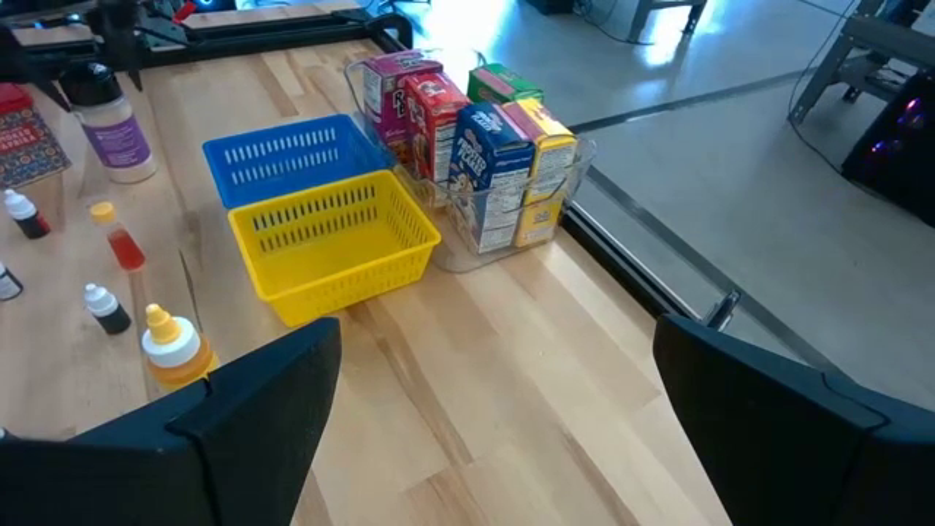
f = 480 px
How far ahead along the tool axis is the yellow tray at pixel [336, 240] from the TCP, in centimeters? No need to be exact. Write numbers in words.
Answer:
Thirty-five centimetres.
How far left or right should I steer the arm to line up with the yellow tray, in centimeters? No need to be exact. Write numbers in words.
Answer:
Fourteen centimetres to the left.
